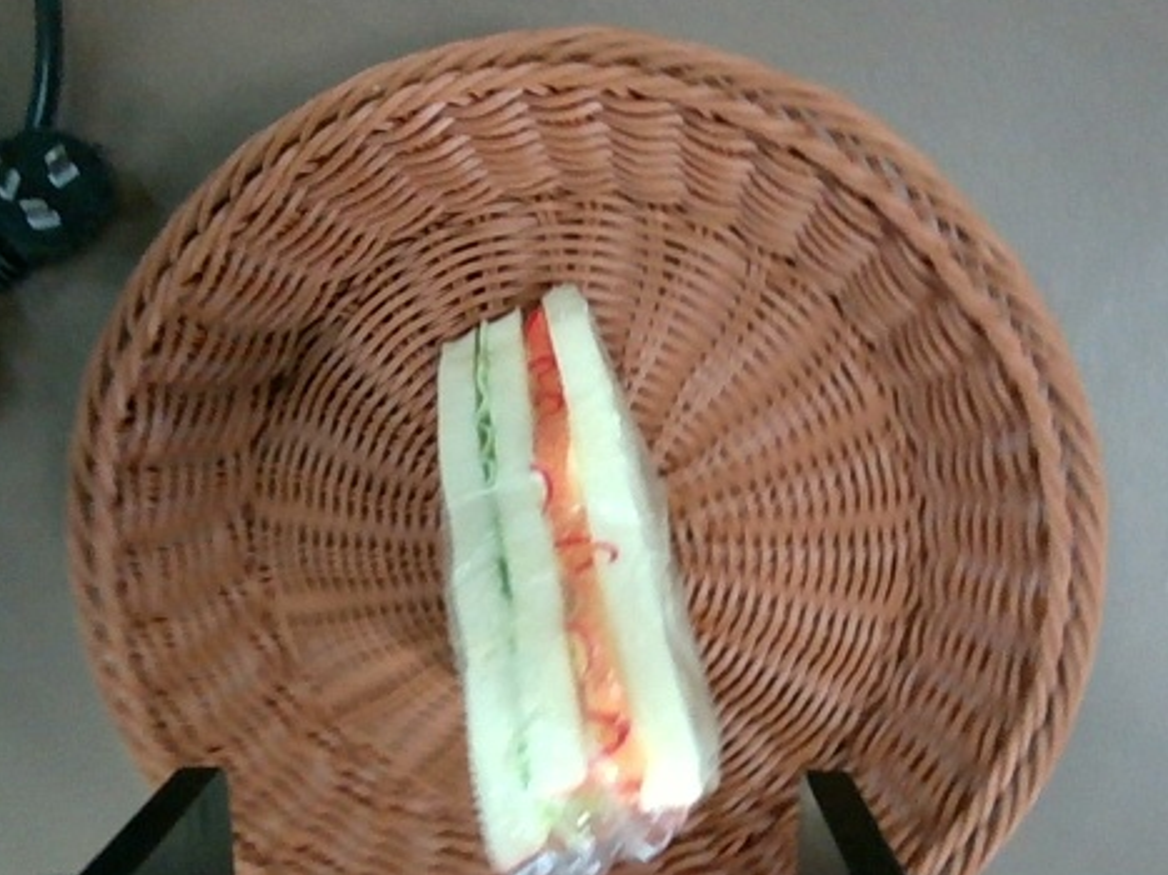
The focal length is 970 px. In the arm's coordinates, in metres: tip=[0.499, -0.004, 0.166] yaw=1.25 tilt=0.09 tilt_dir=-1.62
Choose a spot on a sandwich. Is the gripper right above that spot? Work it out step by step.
Sandwich: pixel (561, 603)
Going straight down, the gripper lands at: (558, 668)
Error right in the image ≈ 0.000 m
Error up in the image ≈ 0.010 m
Image right, in the arm's axes = (cos(yaw), sin(yaw)) = (cos(1.25), sin(1.25)) = (0.315, 0.949)
Image up, in the arm's axes = (-sin(yaw), cos(yaw)) = (-0.949, 0.315)
Move = error right × image right + error up × image up = 0.000 × (0.315, 0.949) + 0.010 × (-0.949, 0.315) = (-0.009, 0.003) m
Goal = tip + move = (0.499, -0.004) + (-0.009, 0.003) = (0.490, -0.001) m
Distance to move = √((-0.009)² + 0.003²) = 0.009 m
Lined up (within 0.02 m)? 0.009 < 0.02, so yes
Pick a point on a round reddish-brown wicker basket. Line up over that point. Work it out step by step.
Round reddish-brown wicker basket: pixel (886, 363)
Going straight down, the gripper lands at: (558, 668)
Error right in the image ≈ 0.088 m
Error up in the image ≈ 0.060 m
Image right, in the arm's axes = (cos(yaw), sin(yaw)) = (cos(1.25), sin(1.25)) = (0.315, 0.949)
Image up, in the arm's axes = (-sin(yaw), cos(yaw)) = (-0.949, 0.315)
Move = error right × image right + error up × image up = 0.088 × (0.315, 0.949) + 0.060 × (-0.949, 0.315) = (-0.029, 0.102) m
Goal = tip + move = (0.499, -0.004) + (-0.029, 0.102) = (0.470, 0.098) m
Distance to move = √((-0.029)² + 0.102²) = 0.106 m
Already lined up (within 0.02 m)? 0.106 ≥ 0.02, so no
